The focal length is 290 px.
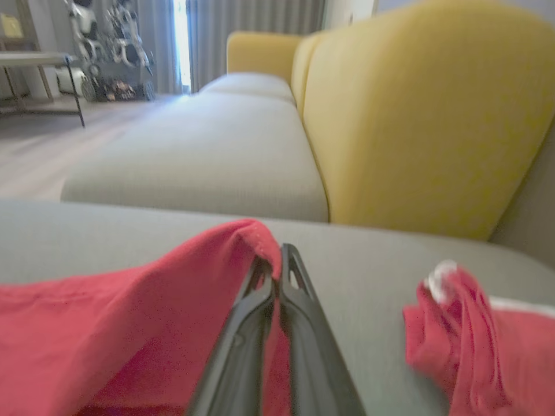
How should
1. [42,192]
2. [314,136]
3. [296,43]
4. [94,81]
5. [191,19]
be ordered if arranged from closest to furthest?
[314,136] → [42,192] → [296,43] → [94,81] → [191,19]

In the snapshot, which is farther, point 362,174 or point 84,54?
point 84,54

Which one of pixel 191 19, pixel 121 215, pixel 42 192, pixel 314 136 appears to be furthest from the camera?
pixel 191 19

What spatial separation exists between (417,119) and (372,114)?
6.8cm

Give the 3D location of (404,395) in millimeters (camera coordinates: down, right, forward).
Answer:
(134, 91, 191)

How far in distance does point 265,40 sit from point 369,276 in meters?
2.727

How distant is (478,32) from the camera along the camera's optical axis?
1.331ft

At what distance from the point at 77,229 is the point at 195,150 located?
36.8cm

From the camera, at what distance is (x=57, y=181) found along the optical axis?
1304mm

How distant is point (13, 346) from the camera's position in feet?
0.504

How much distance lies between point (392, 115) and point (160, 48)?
364.9 centimetres

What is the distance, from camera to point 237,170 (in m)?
0.613

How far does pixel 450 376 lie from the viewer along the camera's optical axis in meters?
0.174

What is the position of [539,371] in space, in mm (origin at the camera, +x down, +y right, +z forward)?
(95, 153, 154)

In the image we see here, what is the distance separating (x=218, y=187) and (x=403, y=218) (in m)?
0.360

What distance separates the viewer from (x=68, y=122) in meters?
2.144

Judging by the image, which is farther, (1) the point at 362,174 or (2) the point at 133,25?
(2) the point at 133,25

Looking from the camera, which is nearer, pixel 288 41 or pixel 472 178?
pixel 472 178

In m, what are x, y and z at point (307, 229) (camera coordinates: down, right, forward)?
(0.029, 0.042, 0.391)

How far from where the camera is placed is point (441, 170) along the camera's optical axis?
0.483 metres

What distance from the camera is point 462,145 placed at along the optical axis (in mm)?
463

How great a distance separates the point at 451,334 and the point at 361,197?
1.160 feet

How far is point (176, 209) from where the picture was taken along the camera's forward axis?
56.4 centimetres
